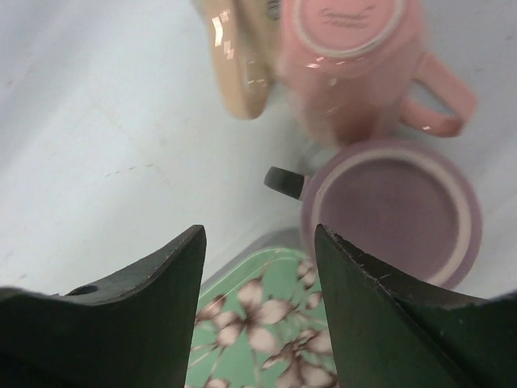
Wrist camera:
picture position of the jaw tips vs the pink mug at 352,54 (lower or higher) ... lower
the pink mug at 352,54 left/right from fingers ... 4.0 centimetres right
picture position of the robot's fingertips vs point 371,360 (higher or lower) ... higher
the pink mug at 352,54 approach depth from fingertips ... 5.1 centimetres
